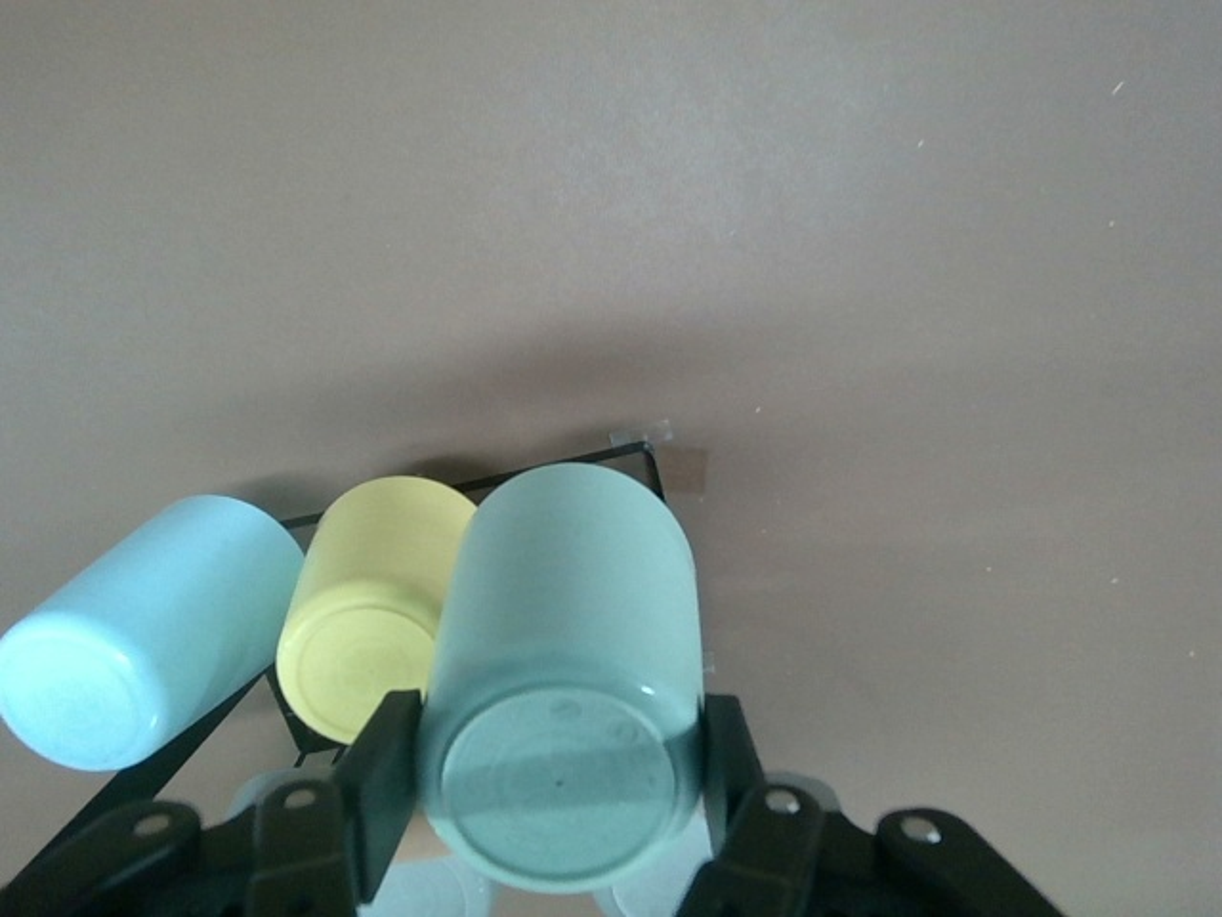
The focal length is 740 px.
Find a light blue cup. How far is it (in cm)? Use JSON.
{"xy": [562, 711], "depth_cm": 13.3}
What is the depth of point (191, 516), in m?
0.271
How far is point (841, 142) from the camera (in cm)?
32.7
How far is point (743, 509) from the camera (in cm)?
37.4
